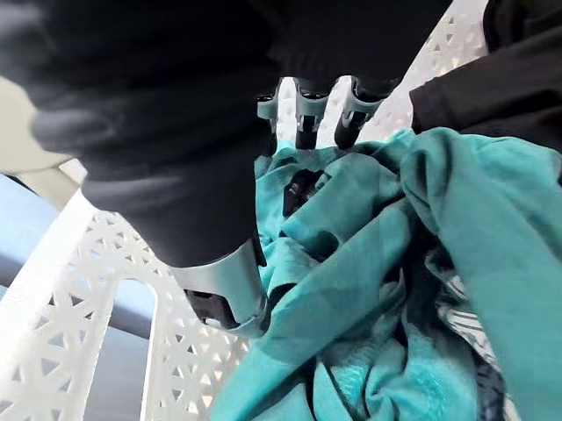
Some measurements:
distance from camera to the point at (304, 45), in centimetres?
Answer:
6.6 cm
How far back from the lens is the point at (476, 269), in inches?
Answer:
3.3 in
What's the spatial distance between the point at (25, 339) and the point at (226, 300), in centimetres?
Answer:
7.2 cm
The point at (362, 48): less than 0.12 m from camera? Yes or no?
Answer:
yes
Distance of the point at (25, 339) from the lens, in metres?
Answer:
0.087 m
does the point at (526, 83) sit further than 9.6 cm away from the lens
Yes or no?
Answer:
yes
